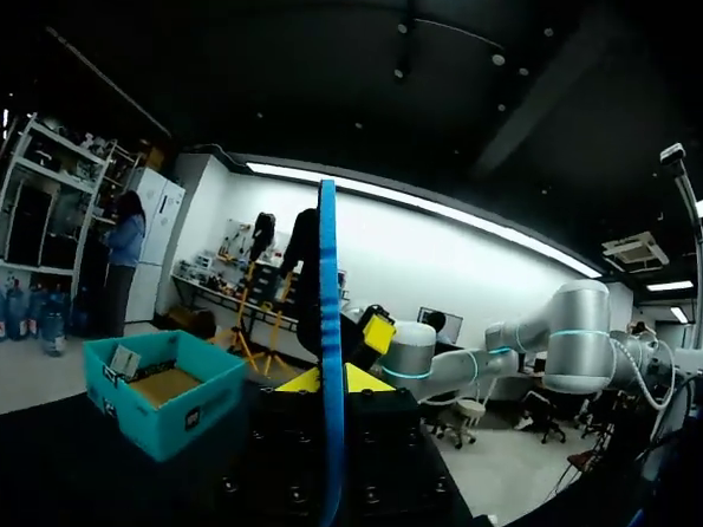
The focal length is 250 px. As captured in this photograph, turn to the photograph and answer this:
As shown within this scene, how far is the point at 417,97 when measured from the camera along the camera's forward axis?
2.162 meters

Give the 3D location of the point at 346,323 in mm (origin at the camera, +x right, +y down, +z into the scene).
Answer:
(-6, 75, 306)

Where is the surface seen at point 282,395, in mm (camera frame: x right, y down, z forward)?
(-25, 48, 79)

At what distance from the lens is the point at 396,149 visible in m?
3.078

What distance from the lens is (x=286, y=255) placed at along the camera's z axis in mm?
2129

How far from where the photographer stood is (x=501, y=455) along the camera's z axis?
5.161 feet

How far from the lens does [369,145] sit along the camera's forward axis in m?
3.099

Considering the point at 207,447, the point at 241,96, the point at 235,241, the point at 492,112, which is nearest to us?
the point at 207,447

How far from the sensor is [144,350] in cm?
51.2

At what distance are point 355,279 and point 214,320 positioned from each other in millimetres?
2145

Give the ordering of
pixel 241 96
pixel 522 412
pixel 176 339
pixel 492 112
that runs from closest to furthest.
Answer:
pixel 176 339 < pixel 492 112 < pixel 522 412 < pixel 241 96

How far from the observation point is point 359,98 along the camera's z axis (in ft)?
7.997

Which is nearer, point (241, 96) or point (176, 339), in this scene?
point (176, 339)

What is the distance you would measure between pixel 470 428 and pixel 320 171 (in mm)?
3665

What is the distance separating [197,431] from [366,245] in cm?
296.0

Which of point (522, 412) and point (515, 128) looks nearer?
point (515, 128)

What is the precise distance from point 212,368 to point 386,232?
284.8 cm

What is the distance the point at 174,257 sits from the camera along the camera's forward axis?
9.011 ft

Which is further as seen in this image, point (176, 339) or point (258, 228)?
point (258, 228)

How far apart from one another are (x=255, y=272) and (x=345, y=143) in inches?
80.95

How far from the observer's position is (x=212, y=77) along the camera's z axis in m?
2.125

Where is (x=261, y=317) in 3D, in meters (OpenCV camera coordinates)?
(-1.233, 0.740, 3.228)

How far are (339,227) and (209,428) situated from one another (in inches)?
117.67
